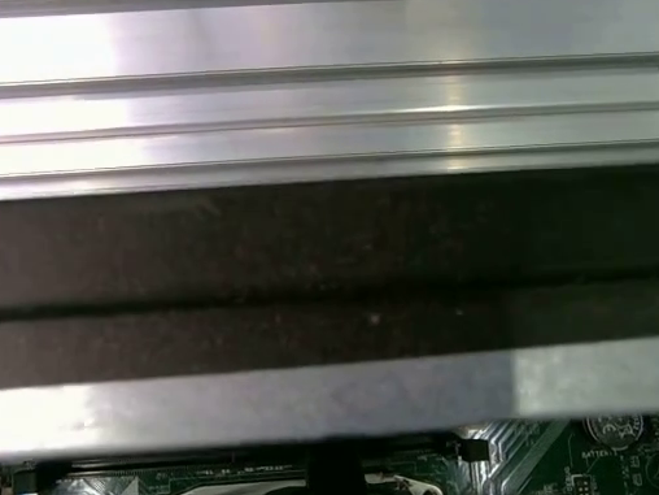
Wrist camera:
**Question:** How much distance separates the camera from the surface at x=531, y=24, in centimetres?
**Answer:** Roughly 23.5 centimetres.

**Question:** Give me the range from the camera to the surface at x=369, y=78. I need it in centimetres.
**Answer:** Roughly 22.6 centimetres.

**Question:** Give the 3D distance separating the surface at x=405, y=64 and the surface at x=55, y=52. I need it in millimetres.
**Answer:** 150 millimetres

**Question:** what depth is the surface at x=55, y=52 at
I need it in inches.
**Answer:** 8.4 inches or so.

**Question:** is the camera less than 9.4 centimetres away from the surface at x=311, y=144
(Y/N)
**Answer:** N.

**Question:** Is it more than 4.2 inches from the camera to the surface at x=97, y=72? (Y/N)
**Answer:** Y.

